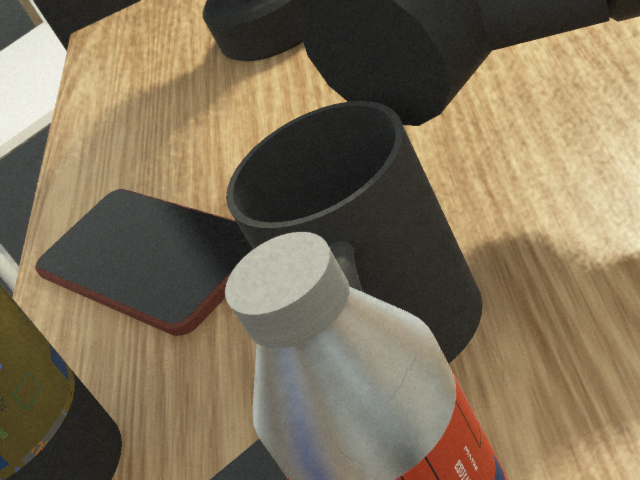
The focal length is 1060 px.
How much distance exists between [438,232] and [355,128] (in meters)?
0.058

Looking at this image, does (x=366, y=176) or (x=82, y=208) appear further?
(x=82, y=208)

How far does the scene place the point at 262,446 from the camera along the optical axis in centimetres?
42.9

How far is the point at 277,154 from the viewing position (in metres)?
0.440

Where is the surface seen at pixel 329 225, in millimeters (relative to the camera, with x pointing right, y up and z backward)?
(3, 5, -381)

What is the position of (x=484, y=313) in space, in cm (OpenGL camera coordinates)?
(6.9, -3.1, -44.4)

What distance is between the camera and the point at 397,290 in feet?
1.326

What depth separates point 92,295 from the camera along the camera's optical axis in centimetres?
57.0

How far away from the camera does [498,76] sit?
575 millimetres

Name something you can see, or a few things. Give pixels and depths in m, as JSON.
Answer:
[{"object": "mug", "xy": [367, 223], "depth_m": 0.385}, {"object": "phone", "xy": [148, 259], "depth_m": 0.570}]

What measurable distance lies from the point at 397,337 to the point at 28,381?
20.1 centimetres

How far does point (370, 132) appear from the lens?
0.433 m

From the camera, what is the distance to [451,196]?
1.685ft

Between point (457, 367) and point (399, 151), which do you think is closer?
point (399, 151)

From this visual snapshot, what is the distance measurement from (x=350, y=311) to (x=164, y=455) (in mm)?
212

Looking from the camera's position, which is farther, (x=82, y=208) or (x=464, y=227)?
(x=82, y=208)

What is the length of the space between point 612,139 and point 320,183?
143 mm

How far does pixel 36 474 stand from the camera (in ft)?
1.430
